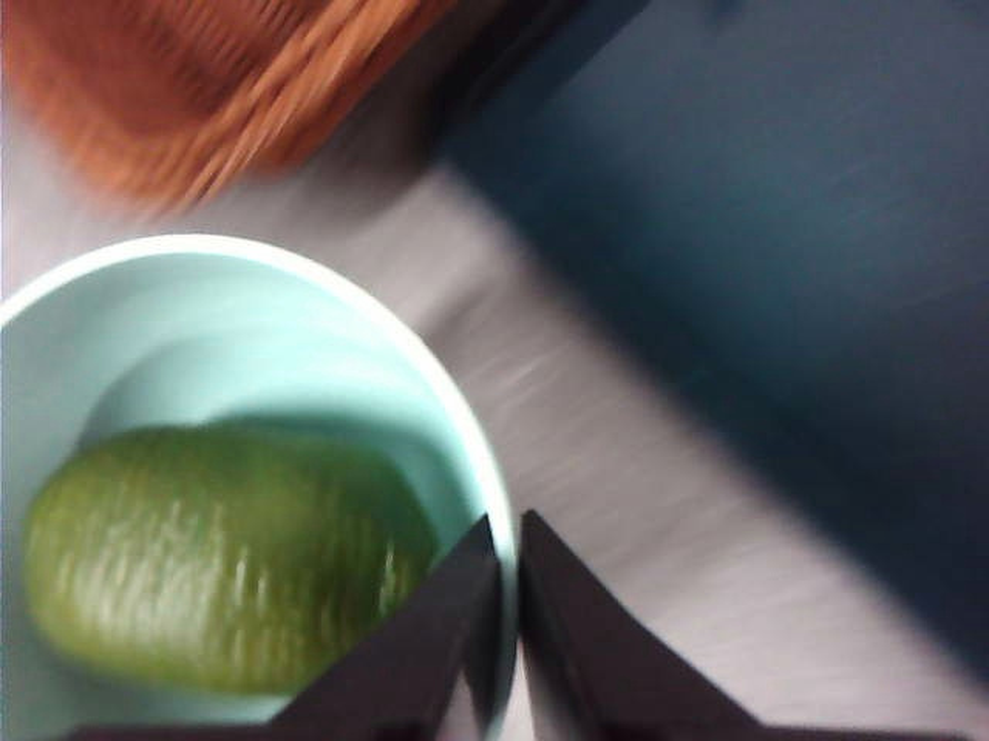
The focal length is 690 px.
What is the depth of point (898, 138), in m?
0.21
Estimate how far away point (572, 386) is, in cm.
22.2
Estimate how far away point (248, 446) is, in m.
0.14
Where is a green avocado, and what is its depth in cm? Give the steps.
Pixel: (221, 556)
Edges: (212, 691), (245, 426)
Size in pixels = √((245 − 212)² + (691 − 426)²) = 267 px
Real size ≈ 4.9 cm
Distance from the camera = focal length × real size ÷ size in pixels = 690 × 4.9 ÷ 267 = 12.7 cm
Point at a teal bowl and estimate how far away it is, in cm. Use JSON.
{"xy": [180, 328], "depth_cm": 14.8}
